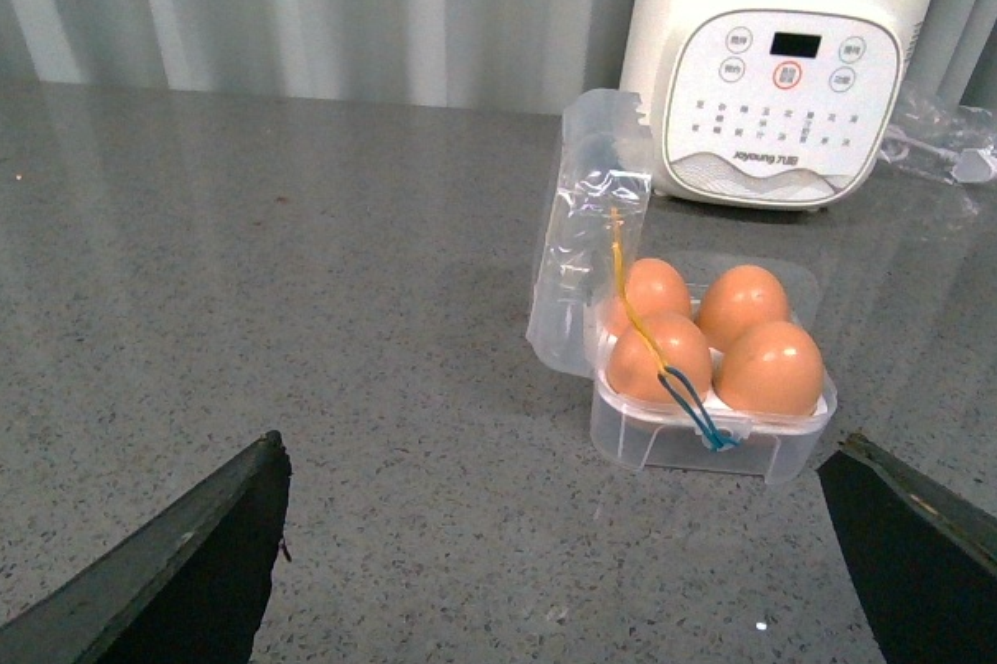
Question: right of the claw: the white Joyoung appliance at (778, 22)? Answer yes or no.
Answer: Yes.

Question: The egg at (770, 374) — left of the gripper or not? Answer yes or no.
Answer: No.

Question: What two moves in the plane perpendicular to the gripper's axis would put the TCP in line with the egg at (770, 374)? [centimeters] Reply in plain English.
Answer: Aligning the claw with the egg at (770, 374) in the tool frame takes 10.2cm right and 8.3cm down.

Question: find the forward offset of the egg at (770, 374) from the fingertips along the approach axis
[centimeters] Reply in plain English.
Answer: Along where the gripper points, the separation between its tips and the egg at (770, 374) is 14.2cm.

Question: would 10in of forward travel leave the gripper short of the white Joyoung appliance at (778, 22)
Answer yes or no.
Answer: Yes.

